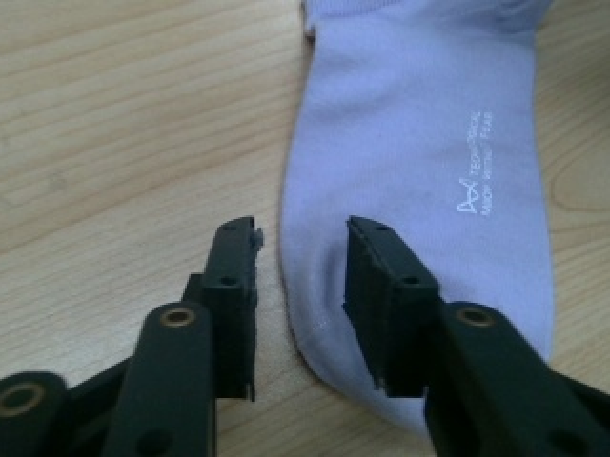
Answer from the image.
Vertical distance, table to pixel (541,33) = 0.0 cm.
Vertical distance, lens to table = 11.5 cm.
